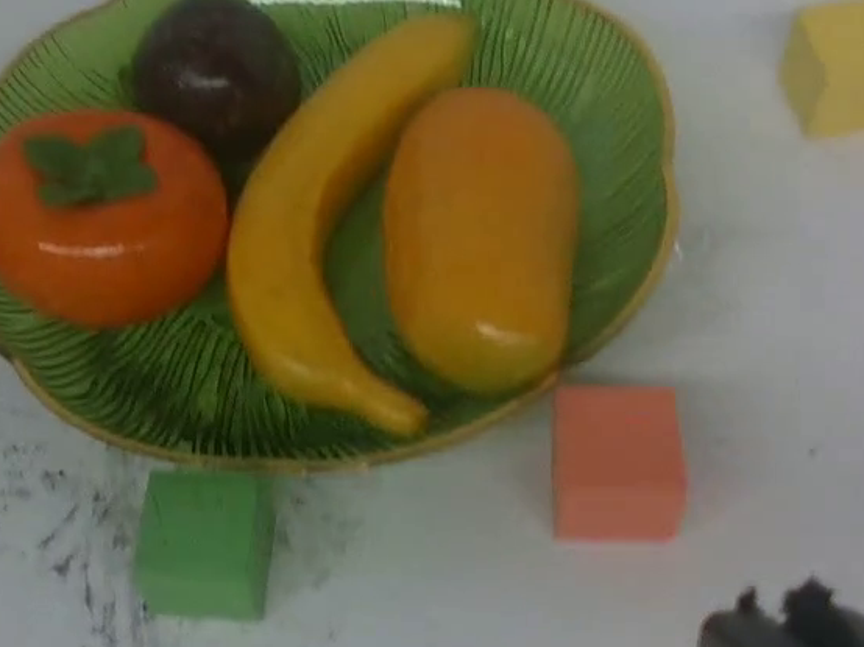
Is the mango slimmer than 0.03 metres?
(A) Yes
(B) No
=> B
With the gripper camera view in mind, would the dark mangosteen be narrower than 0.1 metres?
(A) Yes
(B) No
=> A
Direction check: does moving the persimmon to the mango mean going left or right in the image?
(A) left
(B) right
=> B
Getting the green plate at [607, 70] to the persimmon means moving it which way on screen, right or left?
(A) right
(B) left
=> B
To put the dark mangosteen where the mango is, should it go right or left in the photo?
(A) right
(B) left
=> A
